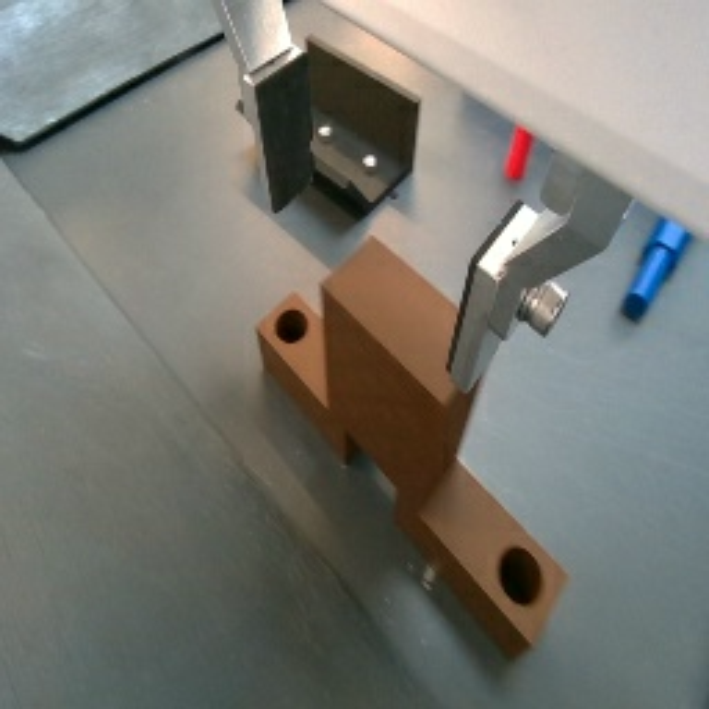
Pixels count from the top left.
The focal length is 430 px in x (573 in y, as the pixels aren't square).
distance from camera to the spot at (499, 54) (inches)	3
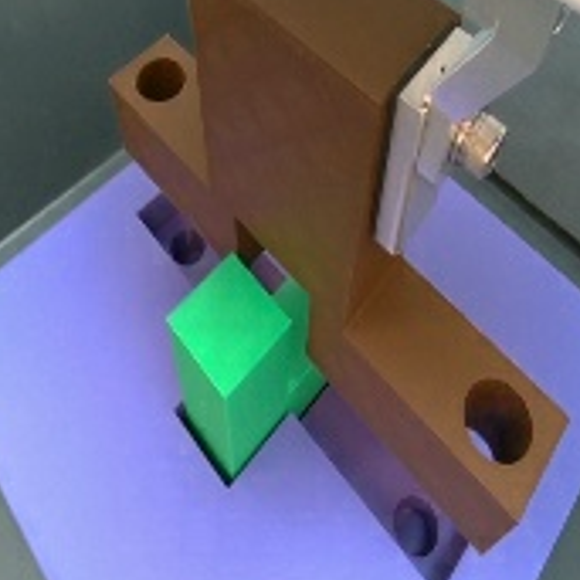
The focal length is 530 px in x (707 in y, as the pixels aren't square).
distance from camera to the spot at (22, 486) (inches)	8
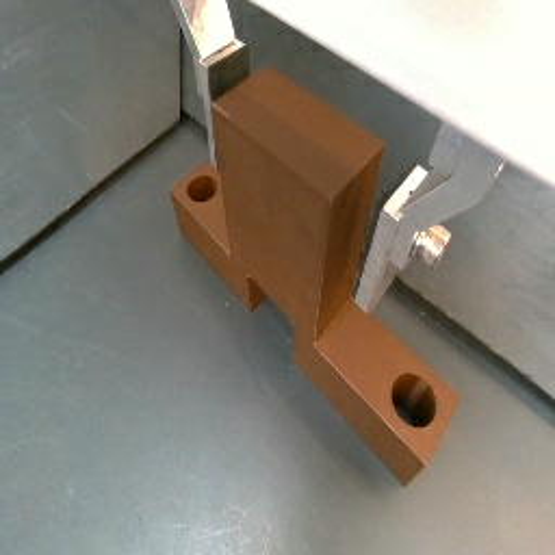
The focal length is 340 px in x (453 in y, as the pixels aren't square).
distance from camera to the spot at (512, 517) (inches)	6
